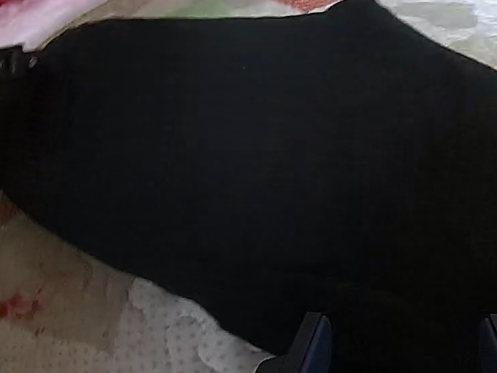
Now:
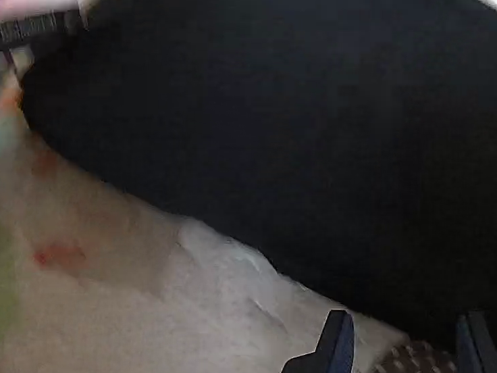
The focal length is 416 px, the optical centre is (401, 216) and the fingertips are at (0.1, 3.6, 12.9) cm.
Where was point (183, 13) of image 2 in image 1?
[132, 56]
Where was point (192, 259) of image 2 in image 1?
[143, 317]
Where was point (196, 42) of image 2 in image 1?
[145, 85]
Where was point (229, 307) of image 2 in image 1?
[178, 366]
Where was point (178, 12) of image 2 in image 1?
[127, 55]
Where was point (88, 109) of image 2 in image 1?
[42, 161]
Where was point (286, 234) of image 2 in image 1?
[234, 282]
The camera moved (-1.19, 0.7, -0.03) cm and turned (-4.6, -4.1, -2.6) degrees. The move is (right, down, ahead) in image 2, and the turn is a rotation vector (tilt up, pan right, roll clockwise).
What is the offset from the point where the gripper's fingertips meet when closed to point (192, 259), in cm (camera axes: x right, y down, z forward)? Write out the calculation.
Match in image 1: (143, 317)
Lens distortion: too large to triangulate
Depth ≈ 15.0 cm
Right of the camera ≈ -8.3 cm
Down from the camera ≈ 1.7 cm
From the fingertips = (right, down, depth) − fingertips = (-8.3, 1.7, 15.0) − (0.1, 3.6, 12.9) = (-8.4, -1.9, 2.1) cm
Between the fingers? no
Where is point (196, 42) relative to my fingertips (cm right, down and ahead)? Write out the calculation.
Match in image 1: (145, 85)
Lens distortion: too large to triangulate
Depth ≈ 20.6 cm
Right of the camera ≈ -12.0 cm
Down from the camera ≈ -10.2 cm
From the fingertips = (right, down, depth) − fingertips = (-12.0, -10.2, 20.6) − (0.1, 3.6, 12.9) = (-12.1, -13.8, 7.7) cm
Between the fingers? no
